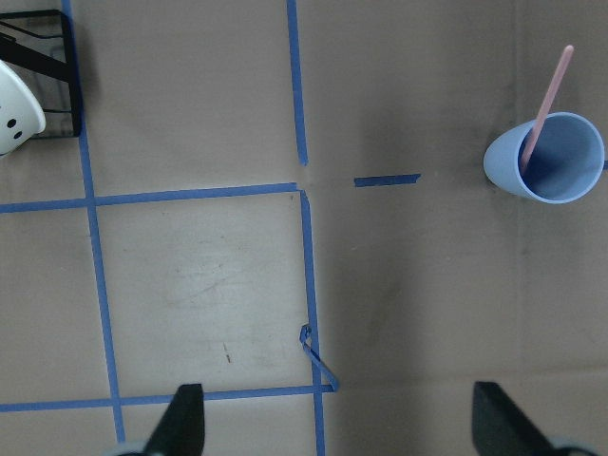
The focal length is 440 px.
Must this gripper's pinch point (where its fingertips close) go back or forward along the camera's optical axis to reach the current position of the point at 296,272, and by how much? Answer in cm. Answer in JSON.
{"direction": "forward", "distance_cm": 34.1}

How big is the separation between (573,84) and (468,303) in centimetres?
26.5

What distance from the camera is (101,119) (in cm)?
48.1

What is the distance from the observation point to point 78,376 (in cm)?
51.9

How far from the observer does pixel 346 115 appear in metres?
0.479

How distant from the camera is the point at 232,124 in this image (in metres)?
0.481

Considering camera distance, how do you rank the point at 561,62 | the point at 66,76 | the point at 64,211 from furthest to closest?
the point at 64,211, the point at 66,76, the point at 561,62

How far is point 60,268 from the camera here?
0.503 metres

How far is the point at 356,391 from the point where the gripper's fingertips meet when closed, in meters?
0.387

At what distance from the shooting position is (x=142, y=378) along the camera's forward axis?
1.705ft

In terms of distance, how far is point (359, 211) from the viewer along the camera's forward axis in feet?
1.616

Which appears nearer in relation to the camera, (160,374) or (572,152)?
(572,152)

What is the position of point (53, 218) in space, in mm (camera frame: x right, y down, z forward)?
(-287, -11, 495)

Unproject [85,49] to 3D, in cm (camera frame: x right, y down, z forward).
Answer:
(-23.9, -19.1, 47.2)

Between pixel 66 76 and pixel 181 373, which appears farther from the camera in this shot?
pixel 181 373

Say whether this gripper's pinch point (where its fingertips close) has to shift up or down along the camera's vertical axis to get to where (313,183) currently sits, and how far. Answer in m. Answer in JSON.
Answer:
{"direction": "up", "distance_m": 0.107}

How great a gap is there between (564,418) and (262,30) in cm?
56.6

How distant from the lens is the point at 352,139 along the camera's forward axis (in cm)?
48.2

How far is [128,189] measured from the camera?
0.491 meters

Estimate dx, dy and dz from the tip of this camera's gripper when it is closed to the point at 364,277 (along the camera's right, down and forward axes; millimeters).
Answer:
(52, -1, 342)

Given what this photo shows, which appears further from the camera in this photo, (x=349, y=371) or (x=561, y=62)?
(x=349, y=371)

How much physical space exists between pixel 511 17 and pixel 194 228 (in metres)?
0.412

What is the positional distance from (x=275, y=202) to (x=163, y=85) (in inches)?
6.88

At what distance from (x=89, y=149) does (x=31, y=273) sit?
159 mm

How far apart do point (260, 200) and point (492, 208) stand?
0.259 meters

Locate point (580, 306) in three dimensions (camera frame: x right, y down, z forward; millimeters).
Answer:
(314, 91, 504)

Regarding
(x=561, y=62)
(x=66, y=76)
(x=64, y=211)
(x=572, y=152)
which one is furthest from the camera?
(x=64, y=211)
